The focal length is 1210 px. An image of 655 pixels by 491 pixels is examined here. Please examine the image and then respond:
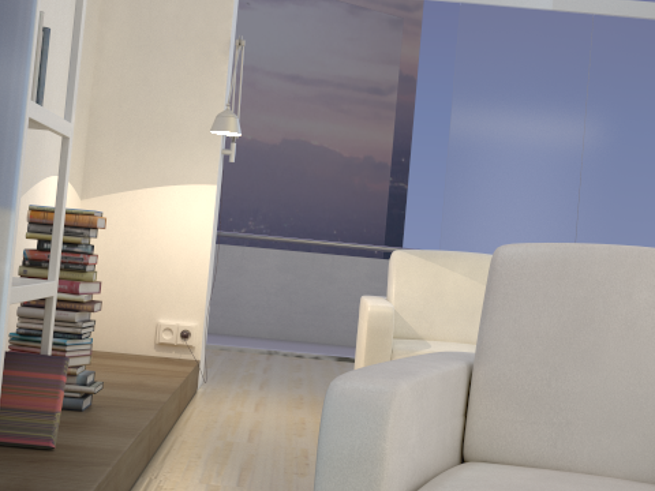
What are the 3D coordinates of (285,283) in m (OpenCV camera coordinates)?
(-0.35, 0.31, 10.08)

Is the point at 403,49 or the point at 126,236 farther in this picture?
the point at 403,49

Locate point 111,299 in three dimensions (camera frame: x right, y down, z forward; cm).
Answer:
(-114, 28, 635)

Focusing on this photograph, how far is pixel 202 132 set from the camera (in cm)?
636

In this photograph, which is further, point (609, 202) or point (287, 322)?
point (287, 322)

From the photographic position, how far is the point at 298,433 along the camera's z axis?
5.26m

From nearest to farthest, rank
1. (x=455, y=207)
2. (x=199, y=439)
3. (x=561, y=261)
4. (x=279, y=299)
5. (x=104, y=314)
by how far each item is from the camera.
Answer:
(x=561, y=261), (x=199, y=439), (x=104, y=314), (x=455, y=207), (x=279, y=299)

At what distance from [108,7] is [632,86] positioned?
14.4ft

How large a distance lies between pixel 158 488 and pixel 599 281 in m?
1.78

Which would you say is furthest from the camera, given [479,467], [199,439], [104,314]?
[104,314]

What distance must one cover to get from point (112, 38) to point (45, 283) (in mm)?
3241

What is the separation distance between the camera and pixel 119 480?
11.2ft

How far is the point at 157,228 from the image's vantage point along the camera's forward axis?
635 centimetres

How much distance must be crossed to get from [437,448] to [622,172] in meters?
6.99

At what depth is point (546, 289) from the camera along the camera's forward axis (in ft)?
8.66

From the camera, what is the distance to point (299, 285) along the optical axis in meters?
10.1

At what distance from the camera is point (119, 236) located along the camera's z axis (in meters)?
6.35

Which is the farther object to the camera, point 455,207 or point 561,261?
point 455,207

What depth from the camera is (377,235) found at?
52.5 ft

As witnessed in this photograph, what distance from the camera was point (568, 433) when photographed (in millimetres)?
2518

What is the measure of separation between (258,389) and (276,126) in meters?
8.36

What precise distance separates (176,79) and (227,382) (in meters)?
1.76

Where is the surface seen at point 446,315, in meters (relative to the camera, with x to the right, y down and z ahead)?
(0.62, 0.36, 6.39)
